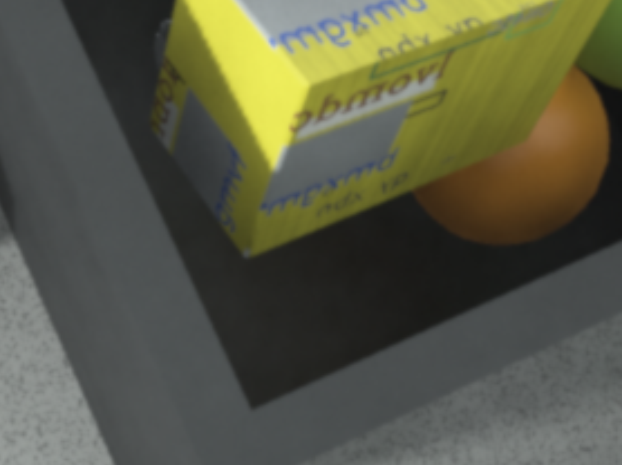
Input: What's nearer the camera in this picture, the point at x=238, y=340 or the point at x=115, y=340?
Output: the point at x=115, y=340
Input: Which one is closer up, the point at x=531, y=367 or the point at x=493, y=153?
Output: the point at x=493, y=153
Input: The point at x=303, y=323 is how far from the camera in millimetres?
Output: 471 mm
